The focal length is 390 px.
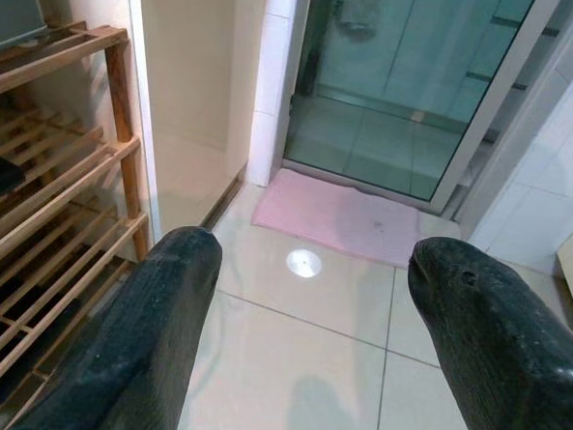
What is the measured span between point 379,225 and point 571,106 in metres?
0.569

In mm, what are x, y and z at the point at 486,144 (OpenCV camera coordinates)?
(608, -214, 1170)

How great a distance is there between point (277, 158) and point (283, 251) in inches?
14.17

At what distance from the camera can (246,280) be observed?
1.015m

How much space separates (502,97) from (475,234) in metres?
0.399

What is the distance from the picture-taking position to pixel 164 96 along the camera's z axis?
66.6 cm

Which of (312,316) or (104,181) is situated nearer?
(104,181)

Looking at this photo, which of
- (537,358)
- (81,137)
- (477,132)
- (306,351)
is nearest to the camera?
(537,358)

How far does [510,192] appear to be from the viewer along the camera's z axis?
3.413 ft

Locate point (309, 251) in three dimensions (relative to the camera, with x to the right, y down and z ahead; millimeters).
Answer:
(66, 106, 1106)

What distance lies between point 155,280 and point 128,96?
63.6 cm

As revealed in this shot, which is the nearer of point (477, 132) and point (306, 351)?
point (306, 351)

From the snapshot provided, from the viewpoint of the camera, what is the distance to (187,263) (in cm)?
7.8

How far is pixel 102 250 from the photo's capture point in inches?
30.07

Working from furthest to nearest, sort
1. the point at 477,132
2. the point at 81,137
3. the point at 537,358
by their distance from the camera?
the point at 477,132, the point at 81,137, the point at 537,358

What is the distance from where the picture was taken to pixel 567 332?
0.061 m

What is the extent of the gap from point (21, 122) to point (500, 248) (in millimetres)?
1243

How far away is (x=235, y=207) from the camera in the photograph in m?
1.200

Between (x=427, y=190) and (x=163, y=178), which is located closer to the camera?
(x=163, y=178)

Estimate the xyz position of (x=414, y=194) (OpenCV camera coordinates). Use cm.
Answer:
(43.8, -6.8, 132.6)

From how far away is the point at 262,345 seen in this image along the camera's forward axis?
898mm

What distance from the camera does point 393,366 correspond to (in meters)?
0.899

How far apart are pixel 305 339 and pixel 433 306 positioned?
87.4 centimetres
